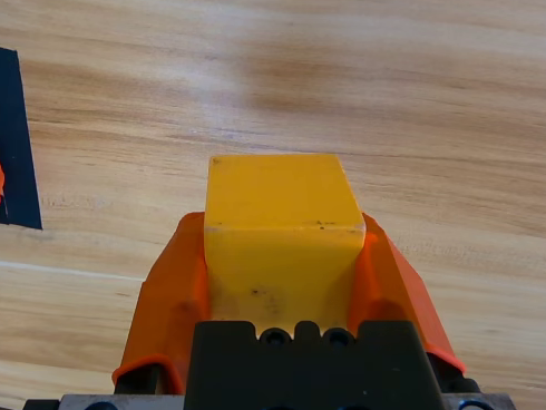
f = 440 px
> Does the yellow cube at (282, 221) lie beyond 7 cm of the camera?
Yes
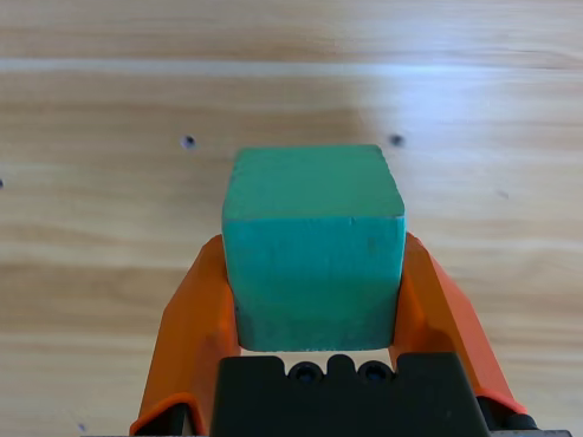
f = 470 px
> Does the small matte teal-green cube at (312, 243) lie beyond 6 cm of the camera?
Yes
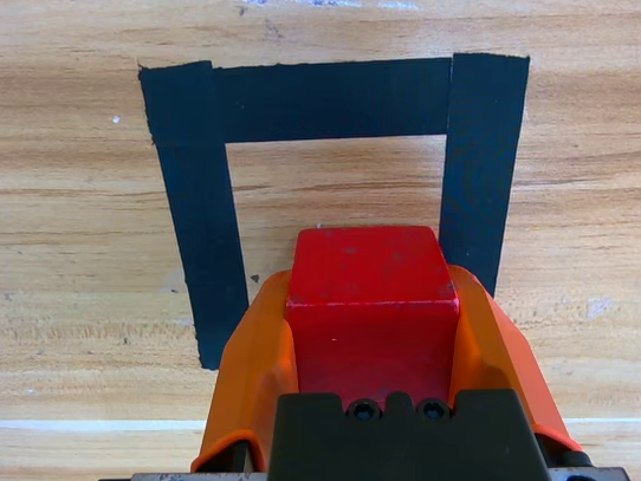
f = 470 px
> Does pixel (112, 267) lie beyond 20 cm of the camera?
No
